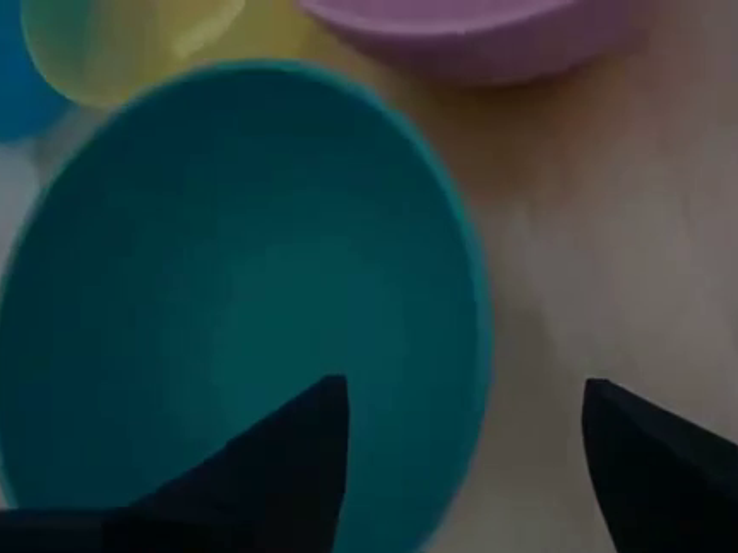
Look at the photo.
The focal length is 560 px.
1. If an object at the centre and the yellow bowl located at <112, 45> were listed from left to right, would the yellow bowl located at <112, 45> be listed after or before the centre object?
Before
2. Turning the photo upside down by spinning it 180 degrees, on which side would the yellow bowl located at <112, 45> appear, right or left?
Right
